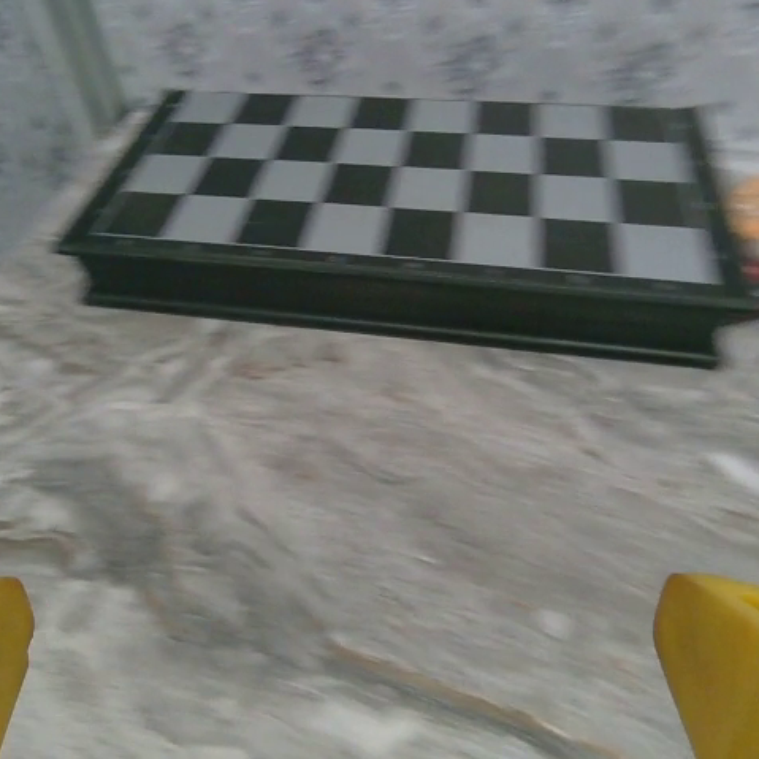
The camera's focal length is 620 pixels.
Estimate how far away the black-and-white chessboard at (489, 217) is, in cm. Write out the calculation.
Actual span ≈ 35.0 cm
Opposite edges: (106, 183), (734, 240)
Span in pixels = √((734 - 106)² + (240 - 183)²) = 631 px
Depth = focal length × actual span / span in pixels = 620 × 35.0 / 631 = 34.4 cm
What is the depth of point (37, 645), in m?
0.249
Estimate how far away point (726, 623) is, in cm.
7.8
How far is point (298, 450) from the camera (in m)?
0.298
